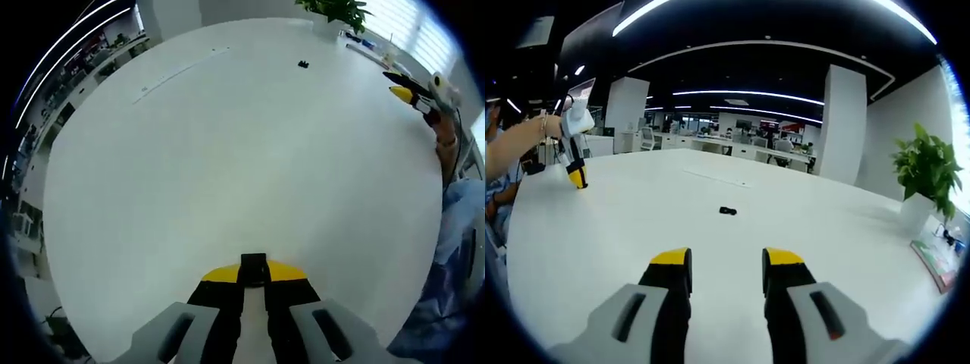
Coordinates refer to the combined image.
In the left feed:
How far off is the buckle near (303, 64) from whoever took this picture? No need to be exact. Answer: It's roughly 25 centimeters from the lens.
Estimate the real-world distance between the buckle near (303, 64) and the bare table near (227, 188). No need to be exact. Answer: ~31 centimeters
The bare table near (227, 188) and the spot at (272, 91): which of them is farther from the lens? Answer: The spot at (272, 91), by depth.
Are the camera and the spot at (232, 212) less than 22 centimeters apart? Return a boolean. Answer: True
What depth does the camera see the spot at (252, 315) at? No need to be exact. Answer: Approximately 10 centimeters.
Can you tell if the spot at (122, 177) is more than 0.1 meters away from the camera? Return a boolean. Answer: True
